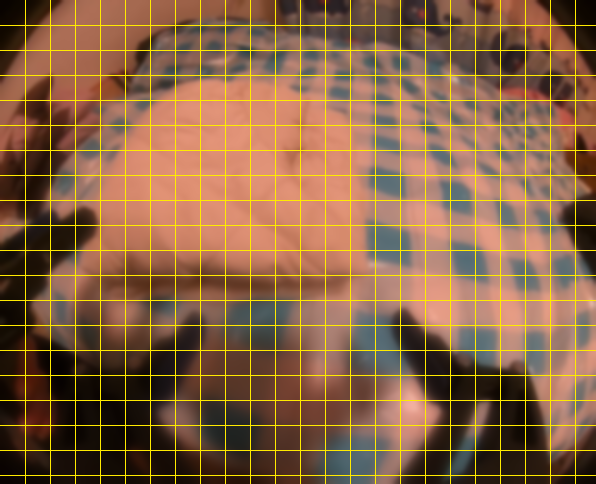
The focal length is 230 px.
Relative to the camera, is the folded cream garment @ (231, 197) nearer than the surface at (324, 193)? yep
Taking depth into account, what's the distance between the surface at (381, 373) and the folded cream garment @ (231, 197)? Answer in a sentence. The actual distance between the surface at (381, 373) and the folded cream garment @ (231, 197) is close to 18.4 centimetres.
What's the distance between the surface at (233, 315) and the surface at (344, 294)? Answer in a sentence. As the crow flies, the surface at (233, 315) to the surface at (344, 294) is 10.2 centimetres.
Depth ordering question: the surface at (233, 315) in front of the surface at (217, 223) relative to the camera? nope
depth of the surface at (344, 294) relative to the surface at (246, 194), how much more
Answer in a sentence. In this image, the surface at (344, 294) is behind the surface at (246, 194) by roughly 4.6 centimetres.
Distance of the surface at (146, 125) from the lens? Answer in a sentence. In camera coordinates, the surface at (146, 125) has a depth of 18.6 centimetres.
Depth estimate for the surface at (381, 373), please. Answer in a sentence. Looking through the camera, the surface at (381, 373) is about 16.3 centimetres away.
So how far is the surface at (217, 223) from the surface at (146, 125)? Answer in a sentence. The real-world distance between the surface at (217, 223) and the surface at (146, 125) is approximately 17.0 centimetres.
